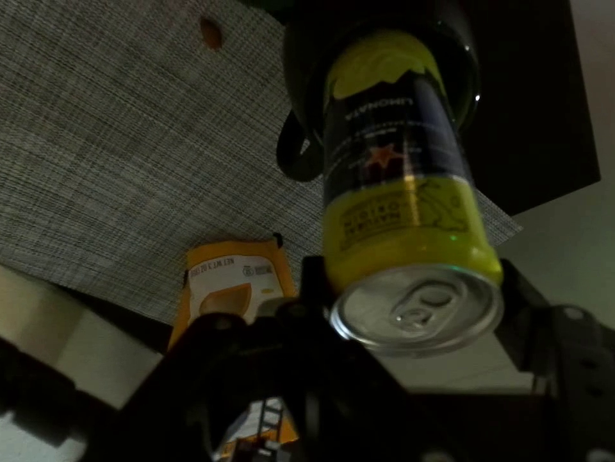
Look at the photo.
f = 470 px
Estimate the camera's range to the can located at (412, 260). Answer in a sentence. The camera sees the can located at (412, 260) at a depth of 131 mm.
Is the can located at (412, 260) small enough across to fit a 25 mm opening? nope
